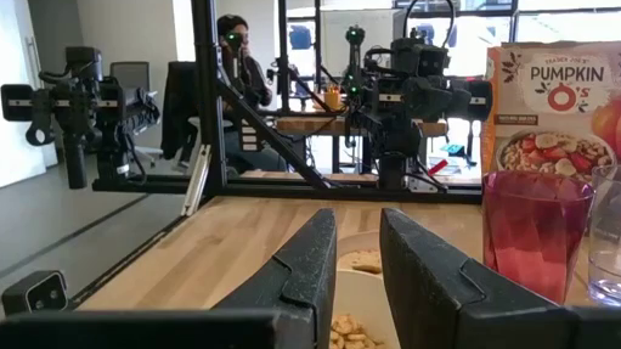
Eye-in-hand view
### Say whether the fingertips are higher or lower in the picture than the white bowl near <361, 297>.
Higher.

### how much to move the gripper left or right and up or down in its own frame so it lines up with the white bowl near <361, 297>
Right by 0.010 m; down by 0.185 m.

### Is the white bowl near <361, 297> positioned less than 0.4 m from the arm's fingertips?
Yep.

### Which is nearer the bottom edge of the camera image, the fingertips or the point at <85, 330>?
The point at <85, 330>.

